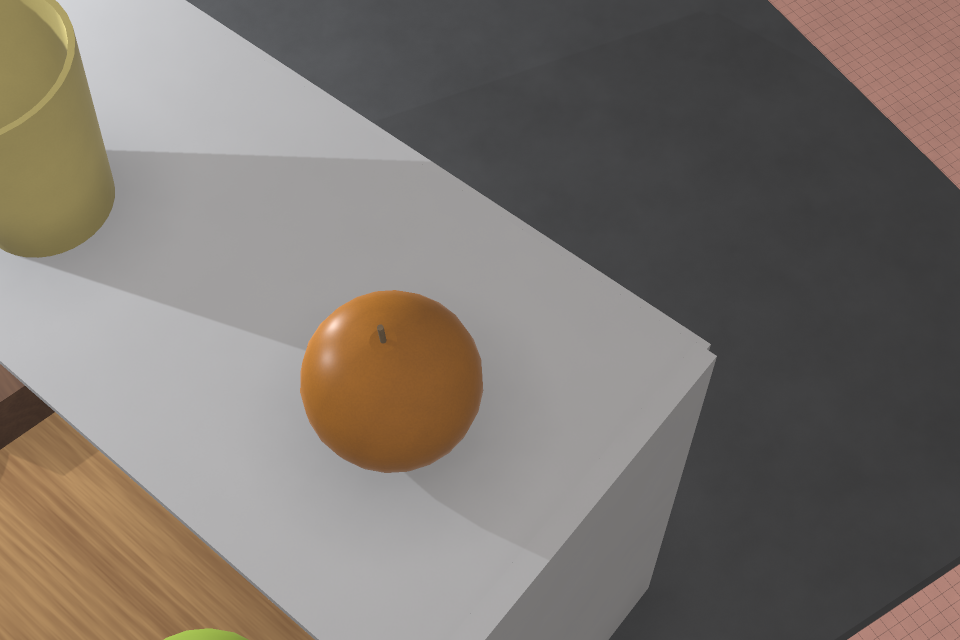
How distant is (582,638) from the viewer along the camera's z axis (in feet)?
2.23

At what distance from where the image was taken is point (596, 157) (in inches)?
38.92

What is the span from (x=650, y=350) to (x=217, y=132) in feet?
0.79

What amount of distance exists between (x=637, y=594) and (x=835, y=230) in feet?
1.16

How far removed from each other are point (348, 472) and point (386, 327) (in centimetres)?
7.7

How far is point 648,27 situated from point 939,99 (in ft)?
3.20

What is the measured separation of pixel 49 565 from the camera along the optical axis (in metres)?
0.64

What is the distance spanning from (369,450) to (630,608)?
0.40m

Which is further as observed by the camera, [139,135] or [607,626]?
[607,626]

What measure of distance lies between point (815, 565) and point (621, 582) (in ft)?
0.65

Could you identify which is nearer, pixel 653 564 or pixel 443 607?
pixel 443 607

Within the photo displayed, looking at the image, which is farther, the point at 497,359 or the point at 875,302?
the point at 875,302

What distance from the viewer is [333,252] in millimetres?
546

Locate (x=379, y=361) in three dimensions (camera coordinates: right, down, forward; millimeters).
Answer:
(-38, 16, 441)

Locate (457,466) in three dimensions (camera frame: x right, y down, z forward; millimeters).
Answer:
(-9, 61, 491)

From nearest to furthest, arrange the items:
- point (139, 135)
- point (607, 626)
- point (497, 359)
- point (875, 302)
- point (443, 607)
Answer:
1. point (443, 607)
2. point (497, 359)
3. point (139, 135)
4. point (607, 626)
5. point (875, 302)

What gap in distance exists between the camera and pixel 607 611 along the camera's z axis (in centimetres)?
70.2

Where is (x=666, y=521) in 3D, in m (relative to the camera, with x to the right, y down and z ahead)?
(0.109, 0.117, 0.686)

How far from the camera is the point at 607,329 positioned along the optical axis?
0.52 meters

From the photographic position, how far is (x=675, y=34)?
1053 millimetres

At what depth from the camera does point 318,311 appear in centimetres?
53.1

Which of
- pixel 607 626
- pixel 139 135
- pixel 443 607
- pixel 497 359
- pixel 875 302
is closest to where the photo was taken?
pixel 443 607

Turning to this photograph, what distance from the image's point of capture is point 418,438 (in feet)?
1.47
